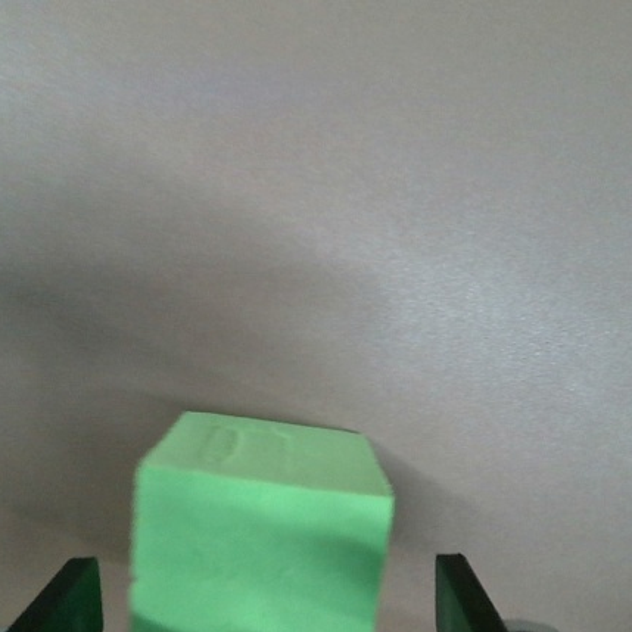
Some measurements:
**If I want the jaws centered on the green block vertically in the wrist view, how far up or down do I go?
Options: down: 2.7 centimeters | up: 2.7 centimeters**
up: 2.7 centimeters

